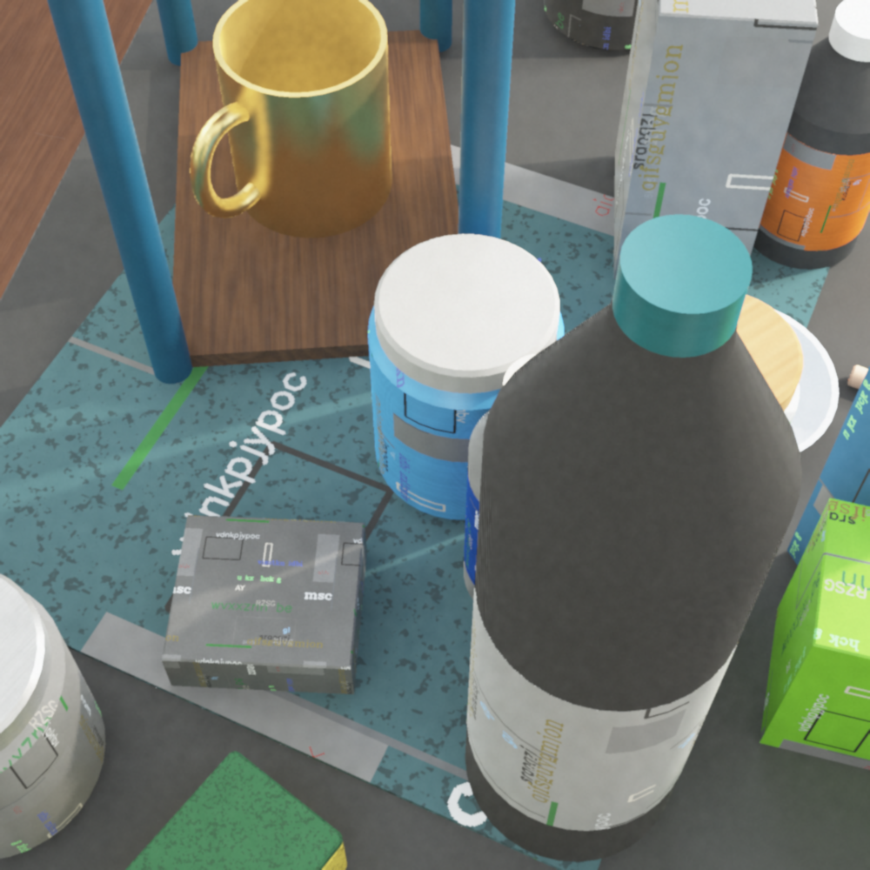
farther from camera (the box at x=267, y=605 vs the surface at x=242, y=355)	The surface at x=242, y=355.
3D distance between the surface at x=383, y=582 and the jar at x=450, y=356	0.125 m.
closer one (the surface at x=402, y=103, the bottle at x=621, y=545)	The bottle at x=621, y=545.
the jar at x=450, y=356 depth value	0.536 m.
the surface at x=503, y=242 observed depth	0.571 m.
